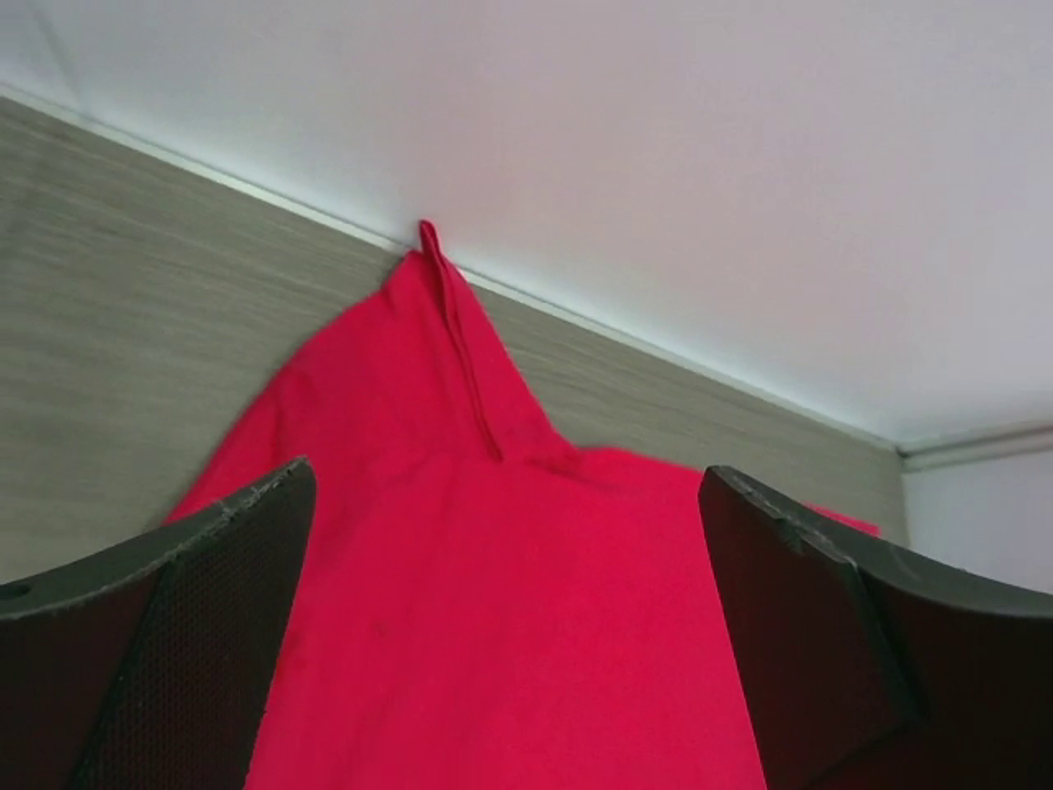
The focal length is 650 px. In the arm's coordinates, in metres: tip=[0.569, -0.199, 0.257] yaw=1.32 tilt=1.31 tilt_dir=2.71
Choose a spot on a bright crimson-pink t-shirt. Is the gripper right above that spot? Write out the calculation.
Bright crimson-pink t-shirt: at (505, 624)
Where the gripper would land: (265, 572)
Offset right in the picture ≈ 0.143 m
Offset up in the picture ≈ -0.022 m
Picture right, in the arm's axes = (cos(yaw), sin(yaw)) = (cos(1.32), sin(1.32)) = (0.248, 0.969)
Picture up, in the arm's axes = (-sin(yaw), cos(yaw)) = (-0.969, 0.248)
Move = offset right × picture right + offset up × picture up = 0.143 × (0.248, 0.969) + (-0.022) × (-0.969, 0.248) = (0.057, 0.133) m
New position = tip + move = (0.569, -0.199) + (0.057, 0.133) = (0.626, -0.066) m
Length of the move = √(0.057² + 0.133²) = 0.145 m
Lined up (within 0.02 m)? 0.145 ≥ 0.02, so no
